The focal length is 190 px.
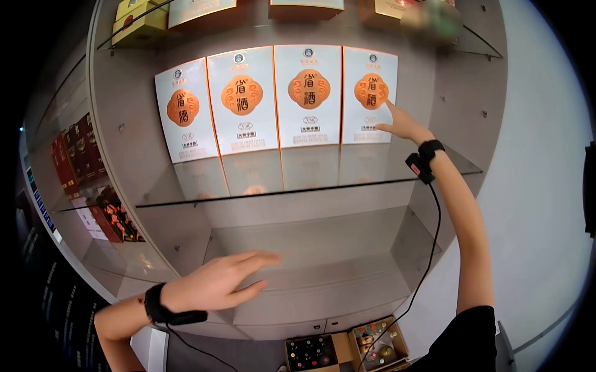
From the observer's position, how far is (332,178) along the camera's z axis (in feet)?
2.013

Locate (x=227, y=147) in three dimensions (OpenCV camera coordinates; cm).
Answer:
(-22.6, -11.7, 49.8)

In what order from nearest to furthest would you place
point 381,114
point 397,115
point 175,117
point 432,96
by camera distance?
1. point 397,115
2. point 175,117
3. point 381,114
4. point 432,96

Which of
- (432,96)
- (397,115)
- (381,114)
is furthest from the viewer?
(432,96)

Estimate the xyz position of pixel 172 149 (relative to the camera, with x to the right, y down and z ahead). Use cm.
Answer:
(-41.2, -12.1, 46.8)

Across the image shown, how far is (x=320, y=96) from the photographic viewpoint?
46.0 centimetres

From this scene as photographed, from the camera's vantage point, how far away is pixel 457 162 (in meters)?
0.541

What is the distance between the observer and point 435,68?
535mm

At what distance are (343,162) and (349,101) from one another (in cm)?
19.2

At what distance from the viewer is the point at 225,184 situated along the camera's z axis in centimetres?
55.8

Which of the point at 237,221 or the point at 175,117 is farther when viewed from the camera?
the point at 237,221

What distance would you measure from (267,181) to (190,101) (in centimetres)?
33.5

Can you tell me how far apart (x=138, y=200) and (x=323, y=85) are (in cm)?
56.3

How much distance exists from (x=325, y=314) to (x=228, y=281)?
0.845 m

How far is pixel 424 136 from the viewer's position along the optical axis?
306 millimetres

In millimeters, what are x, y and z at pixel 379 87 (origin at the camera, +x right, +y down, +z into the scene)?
(204, -292, 464)

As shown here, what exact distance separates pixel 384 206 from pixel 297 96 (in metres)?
0.685

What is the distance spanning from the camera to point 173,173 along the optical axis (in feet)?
1.633

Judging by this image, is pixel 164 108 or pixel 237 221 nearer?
pixel 164 108

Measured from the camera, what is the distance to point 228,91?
1.353ft

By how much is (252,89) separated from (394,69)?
40.5 cm

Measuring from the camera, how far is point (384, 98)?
483 mm
